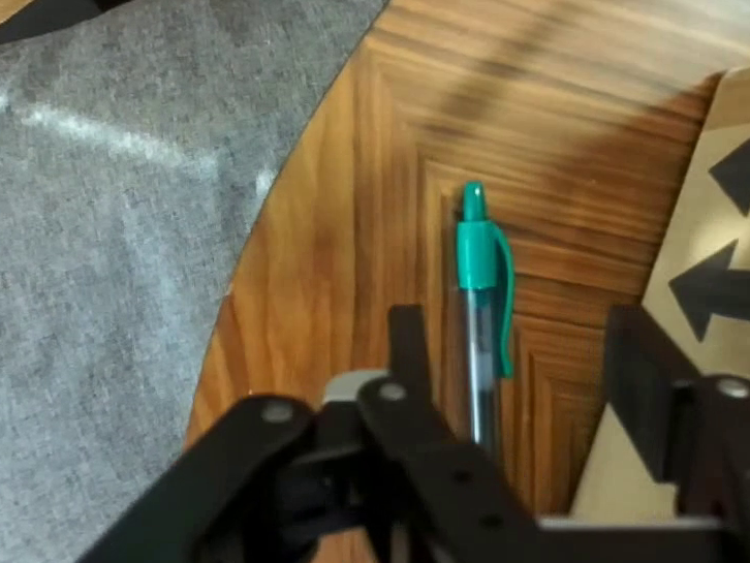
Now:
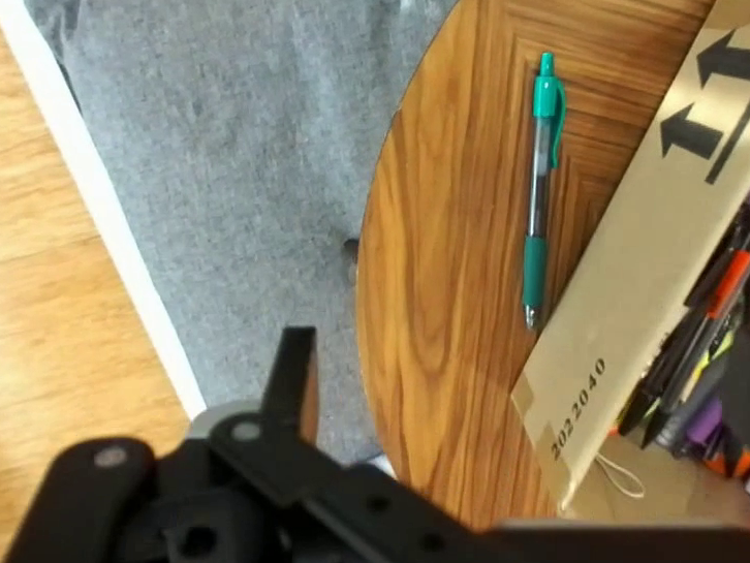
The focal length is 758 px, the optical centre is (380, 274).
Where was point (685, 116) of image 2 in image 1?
[725, 264]
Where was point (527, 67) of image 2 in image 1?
[445, 208]
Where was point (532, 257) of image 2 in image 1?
hidden
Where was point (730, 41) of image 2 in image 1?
out of view
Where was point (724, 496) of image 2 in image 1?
out of view
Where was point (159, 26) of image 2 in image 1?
out of view
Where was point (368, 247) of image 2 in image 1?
hidden
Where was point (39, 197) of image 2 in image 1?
out of view
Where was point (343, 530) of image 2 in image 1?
on the gripper
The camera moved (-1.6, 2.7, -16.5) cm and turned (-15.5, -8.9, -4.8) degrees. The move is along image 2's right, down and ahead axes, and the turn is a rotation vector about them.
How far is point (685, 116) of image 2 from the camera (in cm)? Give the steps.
In image 1: (725, 264)
Lens distortion: small
Without the rotation = (725, 264) rotated by (15.5, 8.9, 4.8) degrees = (906, 81)
Parallax in x = 906 - 685 = 221 px
Pixels from centre = 906 - 380 = 526 px
Depth = (focal length * move right - pixels from centre * move ahead) / parallax = (758 * (-1.6) - 526 * (-16.5)) / 221 = (-1212.8 - (-8679)) / 221 = 7466.2 / 221 = 33.8 cm
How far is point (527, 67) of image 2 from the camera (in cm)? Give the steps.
In image 1: (445, 208)
Lens distortion: small
Without the rotation = (445, 208) rotated by (15.5, 8.9, 4.8) degrees = (590, -3)
Parallax in y = -3 - 67 = -70 px
Pixels from centre = -3 - 274 = -277 px
Depth = (focal length * move down - pixels from centre * move ahead) / parallax = (758 * 2.7 - (-277) * (-16.5)) / (-70) = (2046.6 - 4570.5) / (-70) = -2523.9 / (-70) = 36.1 cm
